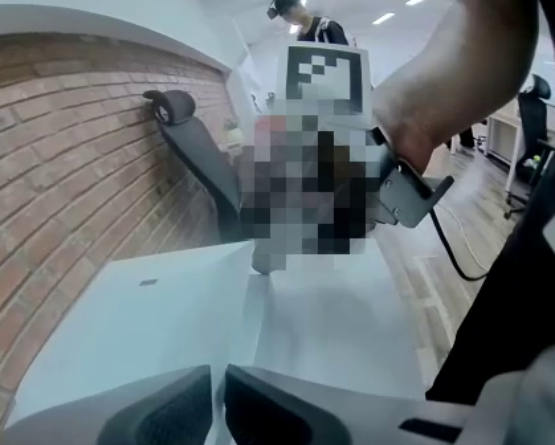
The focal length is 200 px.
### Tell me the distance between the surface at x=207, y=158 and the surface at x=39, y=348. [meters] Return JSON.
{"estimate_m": 0.839}

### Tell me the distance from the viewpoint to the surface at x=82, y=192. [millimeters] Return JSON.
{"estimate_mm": 360}

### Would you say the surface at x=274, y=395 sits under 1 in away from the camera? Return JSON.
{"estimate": false}

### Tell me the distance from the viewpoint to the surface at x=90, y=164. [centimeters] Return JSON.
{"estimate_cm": 39.9}

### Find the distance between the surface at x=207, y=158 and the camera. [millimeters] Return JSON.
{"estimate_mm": 800}

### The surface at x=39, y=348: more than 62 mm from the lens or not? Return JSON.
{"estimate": true}

